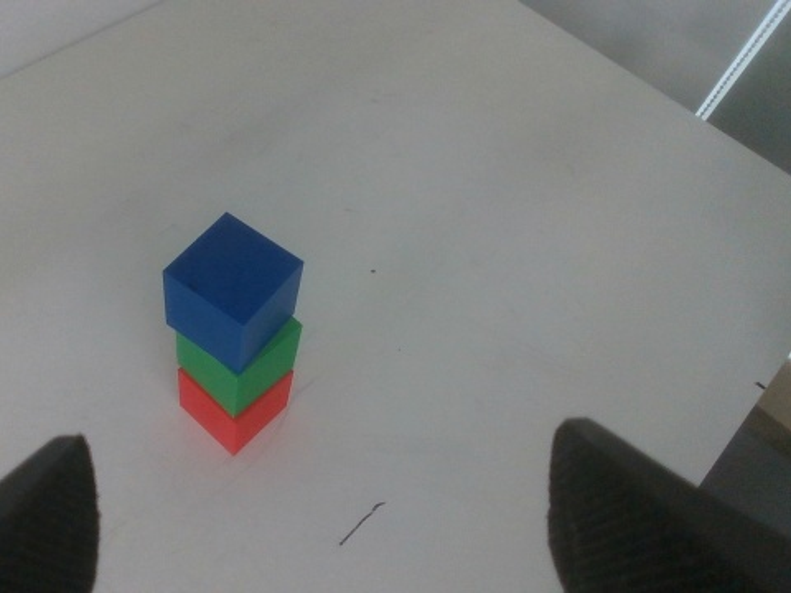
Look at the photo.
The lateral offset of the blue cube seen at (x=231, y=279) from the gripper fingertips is 3.8 centimeters left.
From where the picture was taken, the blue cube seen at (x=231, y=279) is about 35.8 centimeters away.
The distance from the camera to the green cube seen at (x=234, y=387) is 40.3 centimeters.
